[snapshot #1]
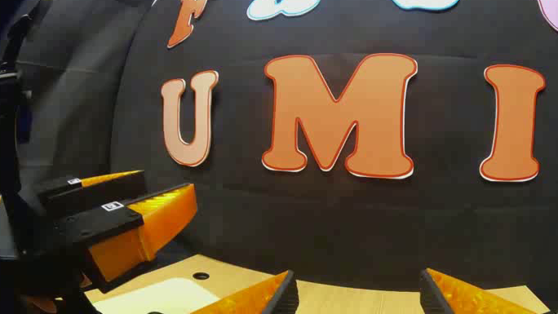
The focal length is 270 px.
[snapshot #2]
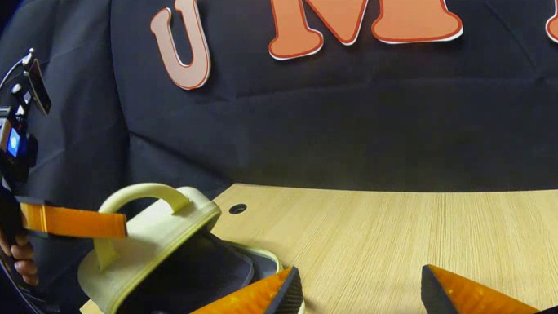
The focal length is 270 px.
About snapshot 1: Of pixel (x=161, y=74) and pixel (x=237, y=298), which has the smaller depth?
pixel (x=237, y=298)
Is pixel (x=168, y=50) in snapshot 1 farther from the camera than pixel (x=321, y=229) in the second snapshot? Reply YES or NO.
YES
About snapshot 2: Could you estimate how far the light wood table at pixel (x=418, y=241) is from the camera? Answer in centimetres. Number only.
41.7
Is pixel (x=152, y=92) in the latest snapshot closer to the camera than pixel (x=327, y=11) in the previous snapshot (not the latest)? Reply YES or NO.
NO
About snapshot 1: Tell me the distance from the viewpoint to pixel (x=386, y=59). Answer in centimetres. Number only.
51.0
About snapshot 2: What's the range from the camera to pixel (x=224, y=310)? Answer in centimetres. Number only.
10.2
